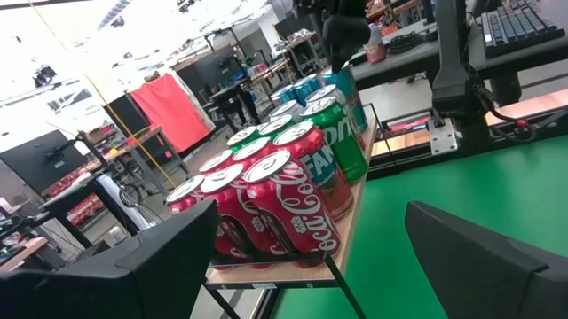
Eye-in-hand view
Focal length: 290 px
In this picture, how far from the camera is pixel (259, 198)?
About 0.276 meters.
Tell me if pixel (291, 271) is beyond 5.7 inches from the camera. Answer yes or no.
Yes.
